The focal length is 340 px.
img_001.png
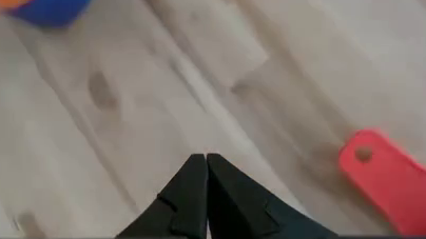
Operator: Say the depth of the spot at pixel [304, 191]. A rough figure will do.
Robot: 22 cm.
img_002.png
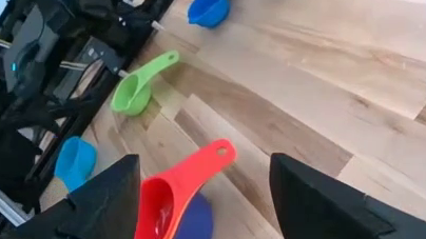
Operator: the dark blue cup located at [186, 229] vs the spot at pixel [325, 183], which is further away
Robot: The dark blue cup located at [186, 229].
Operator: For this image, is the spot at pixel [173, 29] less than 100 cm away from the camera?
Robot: Yes.
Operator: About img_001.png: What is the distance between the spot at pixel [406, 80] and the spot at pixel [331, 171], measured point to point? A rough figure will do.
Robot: 7 cm.
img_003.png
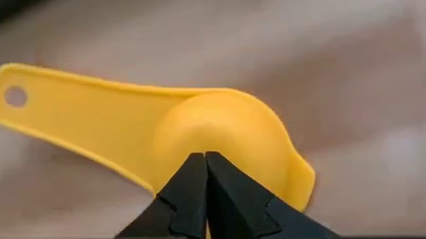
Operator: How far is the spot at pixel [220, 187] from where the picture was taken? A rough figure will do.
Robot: 8 cm.
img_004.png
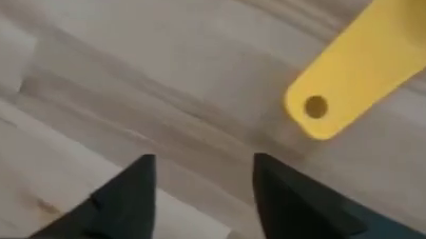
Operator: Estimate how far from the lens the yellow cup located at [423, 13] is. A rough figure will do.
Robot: 16 cm.
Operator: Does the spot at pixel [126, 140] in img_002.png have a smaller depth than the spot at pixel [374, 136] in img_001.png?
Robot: No.
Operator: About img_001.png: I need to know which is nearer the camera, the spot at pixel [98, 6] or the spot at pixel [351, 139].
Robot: The spot at pixel [351, 139].
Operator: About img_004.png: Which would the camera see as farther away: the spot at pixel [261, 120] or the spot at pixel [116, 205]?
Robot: The spot at pixel [261, 120].
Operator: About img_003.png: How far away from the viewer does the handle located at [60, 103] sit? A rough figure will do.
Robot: 12 cm.
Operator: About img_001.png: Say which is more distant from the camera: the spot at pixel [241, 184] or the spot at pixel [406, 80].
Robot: The spot at pixel [406, 80].
